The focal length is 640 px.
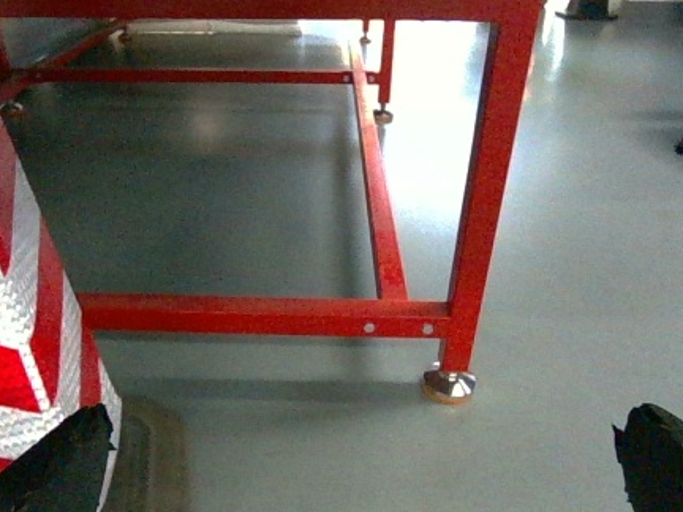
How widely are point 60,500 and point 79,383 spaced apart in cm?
52.8

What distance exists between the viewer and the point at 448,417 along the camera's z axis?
93.0cm

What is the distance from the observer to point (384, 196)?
1.26 metres

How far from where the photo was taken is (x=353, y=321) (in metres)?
0.89

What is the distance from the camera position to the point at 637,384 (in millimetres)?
1010

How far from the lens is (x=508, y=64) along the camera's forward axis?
69.3 cm

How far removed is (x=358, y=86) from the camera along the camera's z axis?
2.07 metres

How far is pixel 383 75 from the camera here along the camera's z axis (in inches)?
82.76

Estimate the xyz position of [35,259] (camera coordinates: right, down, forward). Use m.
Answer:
(-0.267, 0.004, 0.538)

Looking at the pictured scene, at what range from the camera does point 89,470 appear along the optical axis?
0.291 feet

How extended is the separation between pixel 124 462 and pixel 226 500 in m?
0.14

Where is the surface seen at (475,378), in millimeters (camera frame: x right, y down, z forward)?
(209, 195, 1010)

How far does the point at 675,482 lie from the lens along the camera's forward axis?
88 millimetres

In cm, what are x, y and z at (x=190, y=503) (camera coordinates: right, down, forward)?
(-18.6, 30.5, 75.8)

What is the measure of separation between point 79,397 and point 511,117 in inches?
21.47

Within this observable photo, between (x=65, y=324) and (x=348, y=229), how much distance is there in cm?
91.0

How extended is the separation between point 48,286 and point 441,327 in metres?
0.53
